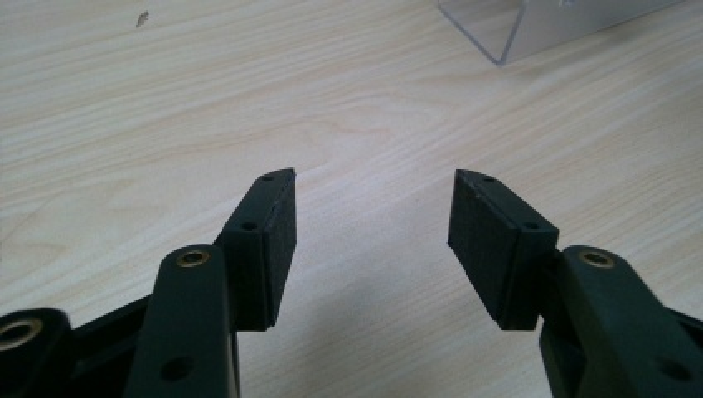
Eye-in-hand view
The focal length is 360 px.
Is point (x=300, y=103) or point (x=156, y=15) the nearer one? point (x=300, y=103)
How far would I have to move to get from point (x=358, y=247) to point (x=300, y=103) in a straight line (millimeters)? Just the number. 83
I wonder if point (x=443, y=123) is further away from the camera than point (x=567, y=357). Yep.
By what amount is point (x=277, y=259) deeper than point (x=179, y=294) (millimeters)? Just the number. 21
Between point (x=179, y=294) and point (x=156, y=15), how far is it (millimeters)? Just the number. 227
How much is the distance from point (x=277, y=259) to point (x=443, y=123) (millimeters)? Just the number. 122
Point (x=358, y=247) — depth (millimeters)? Just the number. 142
